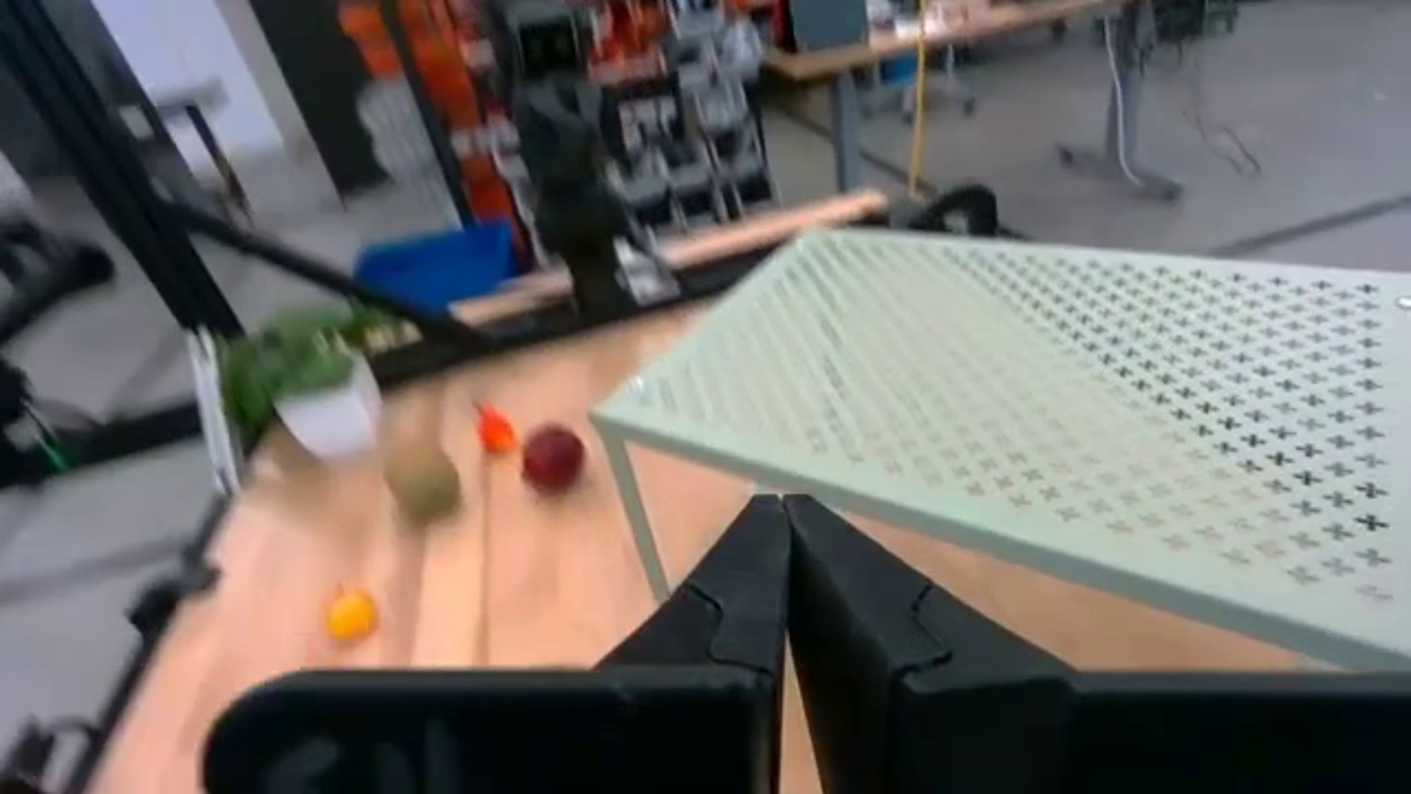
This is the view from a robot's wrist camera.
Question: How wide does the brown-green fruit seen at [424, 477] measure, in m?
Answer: 0.046 metres wide.

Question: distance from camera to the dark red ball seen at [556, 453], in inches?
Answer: Somewhere near 21.0 inches.

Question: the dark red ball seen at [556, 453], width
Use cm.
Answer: Around 4.6 centimetres across.

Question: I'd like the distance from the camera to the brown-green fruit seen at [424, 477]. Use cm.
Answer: Estimated at 53.5 centimetres.

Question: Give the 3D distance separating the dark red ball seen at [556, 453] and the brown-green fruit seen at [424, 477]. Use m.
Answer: About 0.102 metres apart.

